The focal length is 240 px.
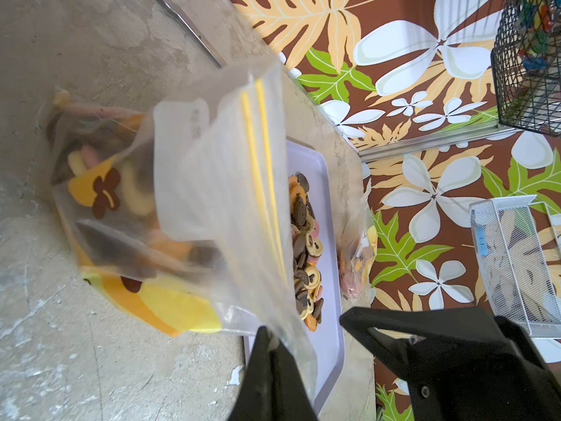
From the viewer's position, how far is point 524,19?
24.0 centimetres

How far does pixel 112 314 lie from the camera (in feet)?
0.50

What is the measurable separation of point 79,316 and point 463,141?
887mm

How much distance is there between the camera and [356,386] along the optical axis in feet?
1.80

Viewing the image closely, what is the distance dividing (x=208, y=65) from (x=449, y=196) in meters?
0.73

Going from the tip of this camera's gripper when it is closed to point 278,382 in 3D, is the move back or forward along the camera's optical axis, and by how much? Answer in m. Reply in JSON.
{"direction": "back", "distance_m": 0.028}

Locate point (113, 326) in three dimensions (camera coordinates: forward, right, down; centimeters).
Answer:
(15.2, -11.1, 7.2)

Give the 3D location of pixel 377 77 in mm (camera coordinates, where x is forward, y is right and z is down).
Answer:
(472, 191, -246)

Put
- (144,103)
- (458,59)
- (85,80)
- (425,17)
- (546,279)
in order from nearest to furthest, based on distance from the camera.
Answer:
(85,80) < (144,103) < (425,17) < (458,59) < (546,279)

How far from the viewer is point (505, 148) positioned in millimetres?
649

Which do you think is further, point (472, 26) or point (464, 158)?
point (464, 158)

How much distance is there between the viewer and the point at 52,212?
13.0cm

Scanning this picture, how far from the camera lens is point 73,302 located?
13.5 centimetres

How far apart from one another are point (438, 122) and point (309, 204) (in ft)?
1.65

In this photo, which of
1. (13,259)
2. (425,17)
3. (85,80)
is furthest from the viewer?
(425,17)

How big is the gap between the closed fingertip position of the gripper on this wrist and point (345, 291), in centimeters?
43.9

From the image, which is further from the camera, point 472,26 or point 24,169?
point 472,26

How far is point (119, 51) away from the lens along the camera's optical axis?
0.555 feet

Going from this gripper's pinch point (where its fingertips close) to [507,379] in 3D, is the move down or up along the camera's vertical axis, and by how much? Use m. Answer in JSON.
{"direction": "down", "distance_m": 0.028}

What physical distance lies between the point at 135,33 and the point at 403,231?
2.557 feet

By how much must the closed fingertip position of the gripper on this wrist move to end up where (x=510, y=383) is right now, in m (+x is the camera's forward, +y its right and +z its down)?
(0.025, 0.116, 0.029)

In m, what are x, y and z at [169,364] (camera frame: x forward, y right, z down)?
(0.182, -0.088, 0.113)

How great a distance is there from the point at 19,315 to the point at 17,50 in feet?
0.45

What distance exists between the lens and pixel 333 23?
35.6cm

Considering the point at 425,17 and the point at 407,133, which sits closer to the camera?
the point at 425,17

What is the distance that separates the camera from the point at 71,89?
14.3 centimetres

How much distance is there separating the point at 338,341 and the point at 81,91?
50.7 centimetres
